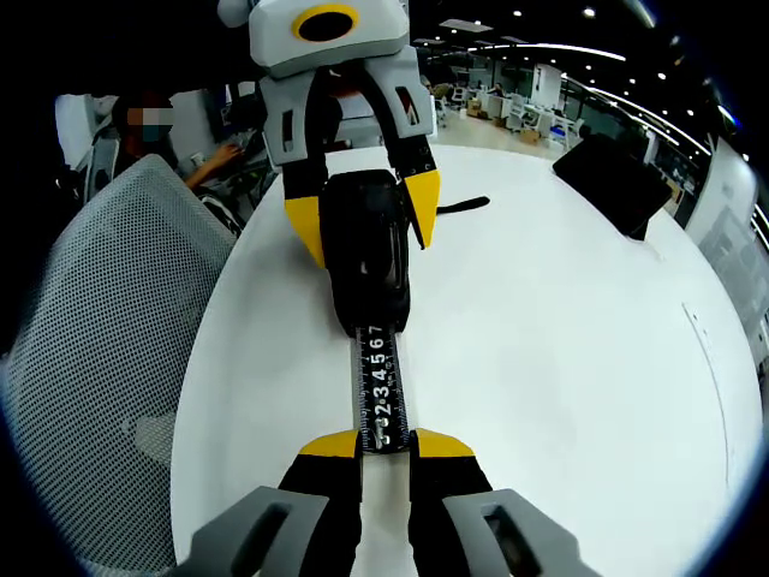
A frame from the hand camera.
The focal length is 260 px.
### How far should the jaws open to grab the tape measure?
2.3 centimetres

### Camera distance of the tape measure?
14.5 centimetres

